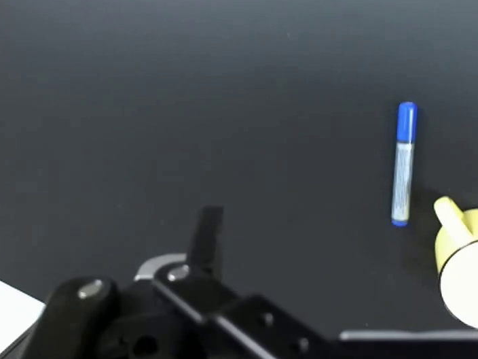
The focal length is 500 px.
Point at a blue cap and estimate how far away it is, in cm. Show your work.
Location: (405, 132)
Opposite edges: (405, 141), (408, 102)
Size in pixels = √((408 − 405)² + (141 − 102)²) = 39 px
Physical size ≈ 3.9 cm
Depth = focal length × physical size ÷ size in pixels = 500 × 3.9 ÷ 39 = 50.0 cm
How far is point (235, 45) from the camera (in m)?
0.52
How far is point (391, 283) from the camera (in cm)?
56.0
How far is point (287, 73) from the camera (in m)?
0.52
